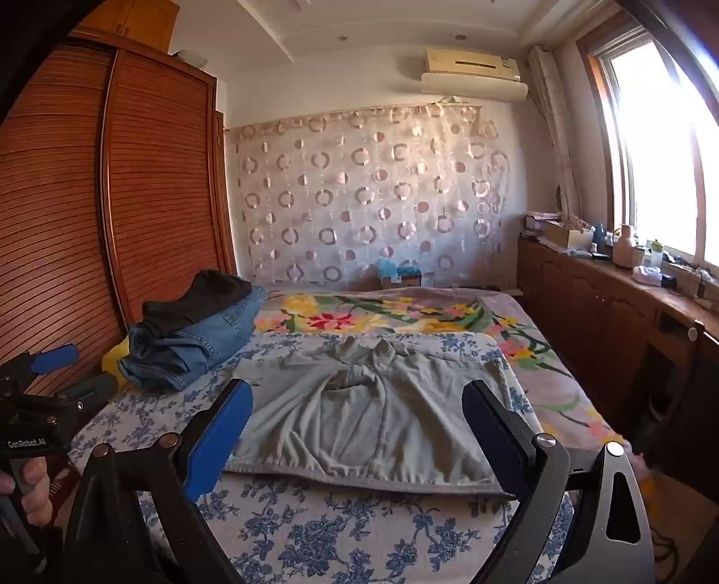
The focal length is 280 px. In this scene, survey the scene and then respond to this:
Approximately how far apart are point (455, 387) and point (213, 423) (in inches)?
9.04

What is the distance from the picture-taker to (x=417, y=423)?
0.213m

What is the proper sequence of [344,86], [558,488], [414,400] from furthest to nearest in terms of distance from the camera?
1. [344,86]
2. [414,400]
3. [558,488]

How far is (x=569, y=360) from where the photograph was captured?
1213mm

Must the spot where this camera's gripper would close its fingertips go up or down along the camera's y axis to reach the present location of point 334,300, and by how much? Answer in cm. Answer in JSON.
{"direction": "up", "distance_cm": 7.4}

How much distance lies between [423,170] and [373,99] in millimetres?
711

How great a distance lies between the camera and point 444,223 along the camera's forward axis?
6.417 feet

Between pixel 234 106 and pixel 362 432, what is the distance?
2756mm

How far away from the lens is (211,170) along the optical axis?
1.237 m

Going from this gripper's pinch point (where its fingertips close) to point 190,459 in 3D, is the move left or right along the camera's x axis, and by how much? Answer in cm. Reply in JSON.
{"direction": "left", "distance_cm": 4.6}

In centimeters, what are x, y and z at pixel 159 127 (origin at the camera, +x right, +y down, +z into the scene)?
(-85.2, -78.5, 80.0)

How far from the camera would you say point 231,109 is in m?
1.878

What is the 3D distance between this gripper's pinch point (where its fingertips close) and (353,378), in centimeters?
15.7

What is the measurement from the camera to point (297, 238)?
217.9cm

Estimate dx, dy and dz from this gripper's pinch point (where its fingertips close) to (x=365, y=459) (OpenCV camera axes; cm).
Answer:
(0.5, 7.1, 5.1)

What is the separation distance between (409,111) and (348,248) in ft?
3.972

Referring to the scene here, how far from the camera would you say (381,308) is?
1261 millimetres

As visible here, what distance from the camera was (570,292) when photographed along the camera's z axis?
48.16 inches

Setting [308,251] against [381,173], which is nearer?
[381,173]

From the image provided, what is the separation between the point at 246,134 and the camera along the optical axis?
1937 millimetres

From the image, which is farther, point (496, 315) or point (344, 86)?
point (344, 86)

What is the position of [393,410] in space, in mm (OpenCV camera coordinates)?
(32, 88, 230)

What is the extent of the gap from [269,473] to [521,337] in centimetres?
98.7

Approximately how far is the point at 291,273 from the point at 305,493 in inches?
87.15

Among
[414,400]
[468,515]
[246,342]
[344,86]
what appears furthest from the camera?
[344,86]

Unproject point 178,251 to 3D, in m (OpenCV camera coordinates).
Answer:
(-0.809, -0.257, 1.076)

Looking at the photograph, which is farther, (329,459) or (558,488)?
(329,459)
